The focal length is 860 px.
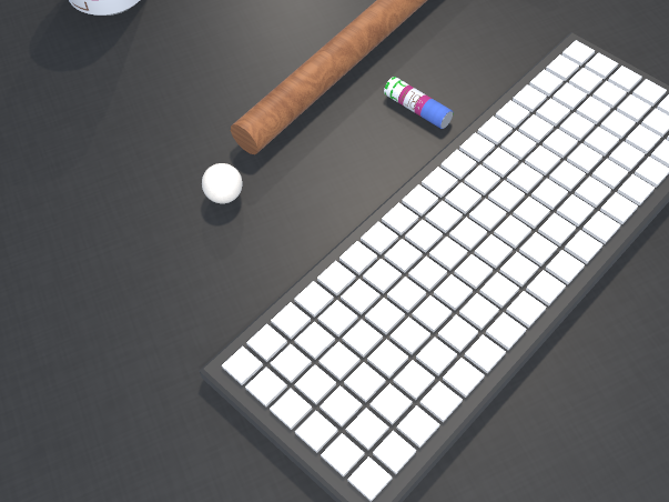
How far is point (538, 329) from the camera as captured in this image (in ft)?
1.58

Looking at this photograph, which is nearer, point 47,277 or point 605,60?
point 47,277

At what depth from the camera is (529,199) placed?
0.53 m

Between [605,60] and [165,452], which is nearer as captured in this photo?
[165,452]

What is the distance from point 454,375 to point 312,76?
0.771ft

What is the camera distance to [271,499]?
1.472ft

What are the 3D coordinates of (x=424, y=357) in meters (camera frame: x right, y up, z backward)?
(0.050, -0.058, -0.471)

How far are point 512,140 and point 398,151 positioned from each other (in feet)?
0.25

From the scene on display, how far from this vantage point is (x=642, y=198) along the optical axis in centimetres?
52.3

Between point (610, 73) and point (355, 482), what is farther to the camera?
point (610, 73)

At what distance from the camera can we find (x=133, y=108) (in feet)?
1.99

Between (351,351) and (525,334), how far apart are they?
0.322 feet

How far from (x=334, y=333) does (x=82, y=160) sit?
223 millimetres

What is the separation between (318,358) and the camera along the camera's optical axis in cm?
47.7

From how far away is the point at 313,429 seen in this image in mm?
451

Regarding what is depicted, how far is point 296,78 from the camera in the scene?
580mm

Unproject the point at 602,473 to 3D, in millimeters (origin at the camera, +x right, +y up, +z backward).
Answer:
(141, -117, -448)
